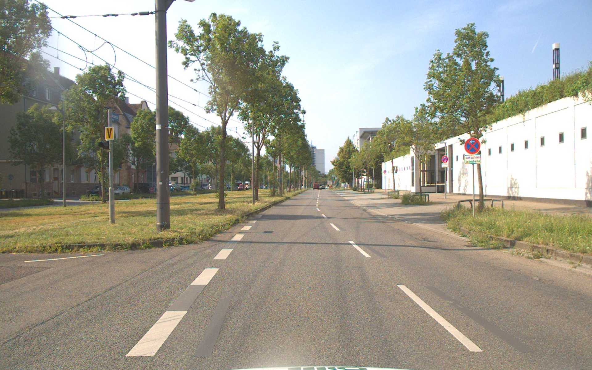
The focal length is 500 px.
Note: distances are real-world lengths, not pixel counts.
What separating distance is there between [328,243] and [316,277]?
198 inches

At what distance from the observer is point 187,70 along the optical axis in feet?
72.2

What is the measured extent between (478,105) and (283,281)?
15659 mm

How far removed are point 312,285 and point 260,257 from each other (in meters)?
3.13

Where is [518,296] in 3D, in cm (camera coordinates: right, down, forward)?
(311, 156, 712)

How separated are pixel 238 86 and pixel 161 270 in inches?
575

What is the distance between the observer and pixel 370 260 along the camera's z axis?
10.4m

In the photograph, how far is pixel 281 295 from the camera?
713 centimetres

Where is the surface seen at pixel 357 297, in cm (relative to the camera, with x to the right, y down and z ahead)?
(79, 154, 699)

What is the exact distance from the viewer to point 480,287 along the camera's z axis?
25.6 feet

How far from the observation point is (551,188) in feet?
97.1

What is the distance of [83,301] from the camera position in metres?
6.73

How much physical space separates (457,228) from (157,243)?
1000 cm

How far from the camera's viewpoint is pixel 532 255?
11247mm

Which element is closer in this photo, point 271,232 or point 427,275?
point 427,275

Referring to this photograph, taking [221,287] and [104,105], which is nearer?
[221,287]

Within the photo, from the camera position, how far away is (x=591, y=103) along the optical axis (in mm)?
24987

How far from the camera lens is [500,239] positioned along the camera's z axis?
13545 mm

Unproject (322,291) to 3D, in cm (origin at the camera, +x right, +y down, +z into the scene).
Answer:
(32, 155, 740)

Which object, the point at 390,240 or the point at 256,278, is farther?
the point at 390,240

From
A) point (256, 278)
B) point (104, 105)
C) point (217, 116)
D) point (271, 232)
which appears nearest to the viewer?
point (256, 278)

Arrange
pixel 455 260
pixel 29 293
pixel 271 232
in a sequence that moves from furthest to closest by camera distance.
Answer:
pixel 271 232
pixel 455 260
pixel 29 293

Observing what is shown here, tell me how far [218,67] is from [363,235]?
9.34 metres
